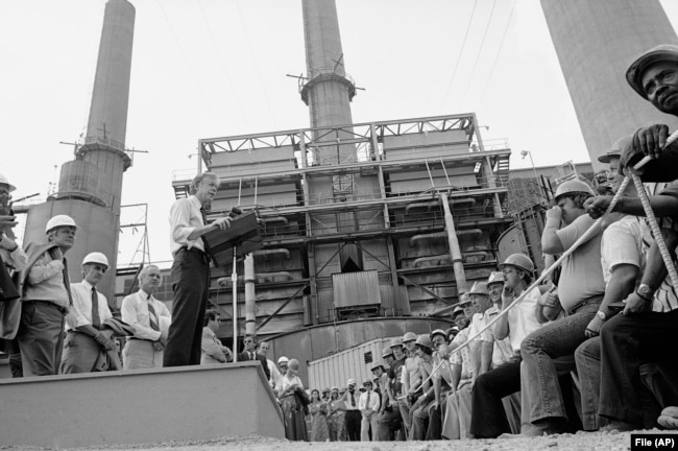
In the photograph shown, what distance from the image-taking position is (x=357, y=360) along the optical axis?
18031 millimetres

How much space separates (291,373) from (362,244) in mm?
18087

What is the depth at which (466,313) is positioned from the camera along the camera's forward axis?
24.9ft

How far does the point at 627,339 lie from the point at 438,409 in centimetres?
379

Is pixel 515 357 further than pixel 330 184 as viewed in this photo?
No

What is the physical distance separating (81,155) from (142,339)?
29238 mm

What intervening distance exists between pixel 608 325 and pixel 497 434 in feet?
4.24

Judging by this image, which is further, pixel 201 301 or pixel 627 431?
pixel 201 301

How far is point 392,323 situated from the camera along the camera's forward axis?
20609 mm

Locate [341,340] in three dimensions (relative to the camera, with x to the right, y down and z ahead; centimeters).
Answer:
(10, 428, 2025)

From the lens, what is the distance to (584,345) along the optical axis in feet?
9.78

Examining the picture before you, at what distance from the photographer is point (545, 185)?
2077 centimetres

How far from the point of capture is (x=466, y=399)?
5.20 m

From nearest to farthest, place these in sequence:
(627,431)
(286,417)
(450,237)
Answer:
(627,431) < (286,417) < (450,237)

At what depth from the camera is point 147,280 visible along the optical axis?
517 centimetres

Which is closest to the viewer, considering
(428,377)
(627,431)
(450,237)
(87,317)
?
(627,431)

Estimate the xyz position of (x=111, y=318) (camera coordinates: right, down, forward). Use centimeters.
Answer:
(-214, 88, 512)

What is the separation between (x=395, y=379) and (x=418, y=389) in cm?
131

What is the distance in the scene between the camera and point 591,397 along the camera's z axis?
2926mm

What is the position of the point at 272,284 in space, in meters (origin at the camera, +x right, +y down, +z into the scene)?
(-3.06, 2.72, 25.19)

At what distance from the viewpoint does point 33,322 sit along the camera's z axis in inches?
166

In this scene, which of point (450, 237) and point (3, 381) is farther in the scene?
point (450, 237)

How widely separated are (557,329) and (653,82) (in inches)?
59.5
